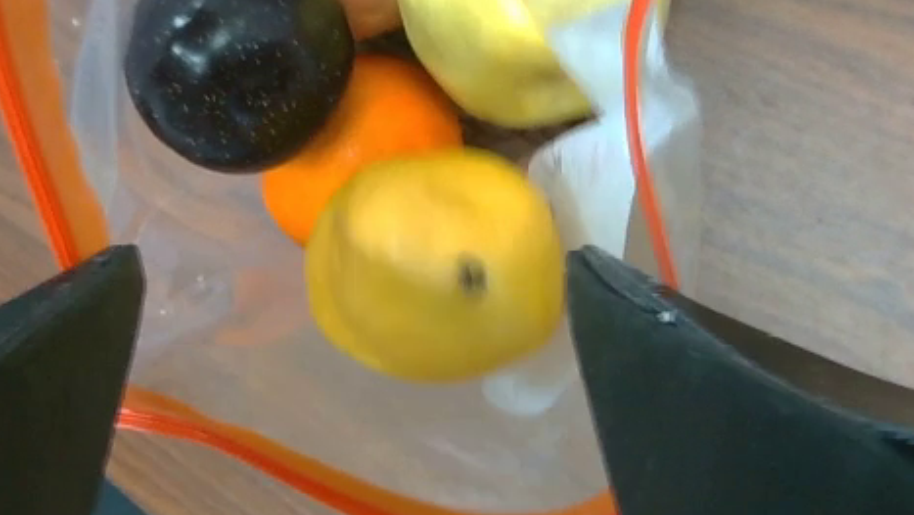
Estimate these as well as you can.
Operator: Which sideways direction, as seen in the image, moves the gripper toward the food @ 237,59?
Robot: left
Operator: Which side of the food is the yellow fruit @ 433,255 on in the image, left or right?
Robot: right
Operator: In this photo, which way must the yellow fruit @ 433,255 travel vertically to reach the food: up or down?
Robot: up
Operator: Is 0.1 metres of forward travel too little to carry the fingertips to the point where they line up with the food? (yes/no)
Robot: no
